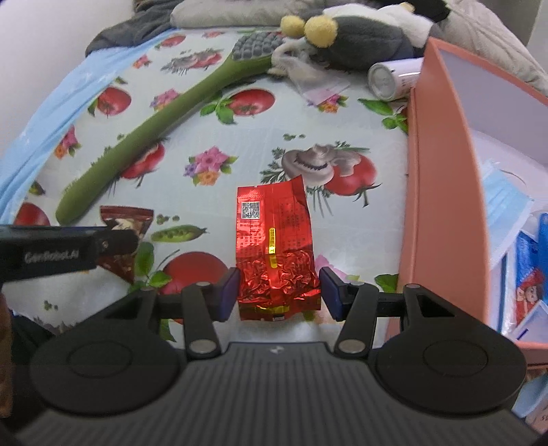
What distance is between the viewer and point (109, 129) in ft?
1.06

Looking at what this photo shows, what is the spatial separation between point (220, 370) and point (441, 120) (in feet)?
0.75

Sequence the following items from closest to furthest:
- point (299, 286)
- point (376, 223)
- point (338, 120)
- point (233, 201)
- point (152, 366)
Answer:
point (152, 366)
point (299, 286)
point (376, 223)
point (233, 201)
point (338, 120)

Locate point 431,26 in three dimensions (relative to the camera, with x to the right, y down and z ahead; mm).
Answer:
(284, -342, 312)

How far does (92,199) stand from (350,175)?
30.8 cm

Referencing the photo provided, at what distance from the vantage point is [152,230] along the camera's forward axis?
23.7 centimetres

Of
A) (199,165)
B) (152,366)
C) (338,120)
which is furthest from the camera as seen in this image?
(338,120)

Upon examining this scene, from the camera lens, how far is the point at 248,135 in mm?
301

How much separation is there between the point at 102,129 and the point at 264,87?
0.880ft

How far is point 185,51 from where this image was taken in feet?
1.46

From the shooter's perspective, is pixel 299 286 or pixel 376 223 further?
pixel 376 223

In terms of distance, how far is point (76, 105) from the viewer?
1.272 ft

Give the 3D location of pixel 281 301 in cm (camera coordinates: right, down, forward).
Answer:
(0.2, 5.3, 14.4)

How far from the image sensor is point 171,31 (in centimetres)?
53.7

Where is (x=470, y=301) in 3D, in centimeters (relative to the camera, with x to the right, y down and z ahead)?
(8.7, 4.1, 8.6)

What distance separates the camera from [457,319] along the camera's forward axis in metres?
0.06

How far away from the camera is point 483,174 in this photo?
0.802 feet

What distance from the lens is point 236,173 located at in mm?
272

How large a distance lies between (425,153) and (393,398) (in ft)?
0.75

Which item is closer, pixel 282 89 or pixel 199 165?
pixel 199 165

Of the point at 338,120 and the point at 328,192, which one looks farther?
the point at 338,120

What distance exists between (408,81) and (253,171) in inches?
10.01

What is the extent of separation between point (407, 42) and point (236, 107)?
0.32 metres
